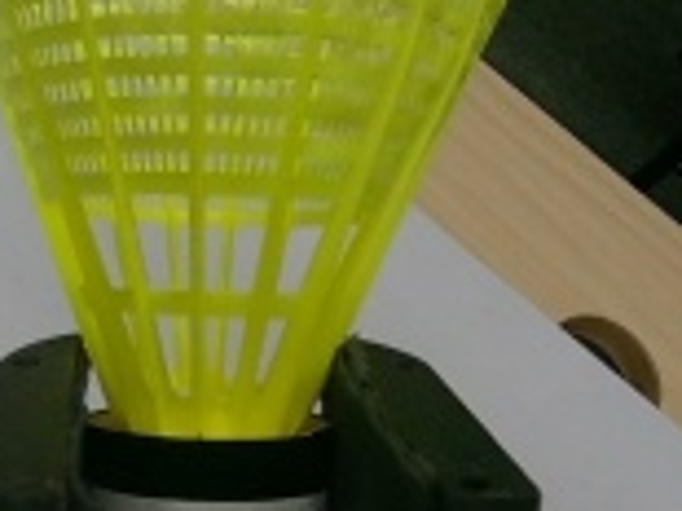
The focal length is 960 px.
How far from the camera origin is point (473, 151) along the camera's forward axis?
41.1 cm

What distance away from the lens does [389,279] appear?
343mm

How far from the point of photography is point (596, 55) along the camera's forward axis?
141.2 cm

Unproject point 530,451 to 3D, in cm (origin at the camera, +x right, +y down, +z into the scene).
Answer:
(6.1, 6.6, 33.3)

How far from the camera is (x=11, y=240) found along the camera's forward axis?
0.974 ft

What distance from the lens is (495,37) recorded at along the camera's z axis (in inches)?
53.69

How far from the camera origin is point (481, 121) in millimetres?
420

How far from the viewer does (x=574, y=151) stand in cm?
43.0

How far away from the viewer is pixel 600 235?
41.6cm

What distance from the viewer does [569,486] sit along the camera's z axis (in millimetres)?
333

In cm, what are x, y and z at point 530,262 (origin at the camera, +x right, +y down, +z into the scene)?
(7.0, 0.4, 39.7)
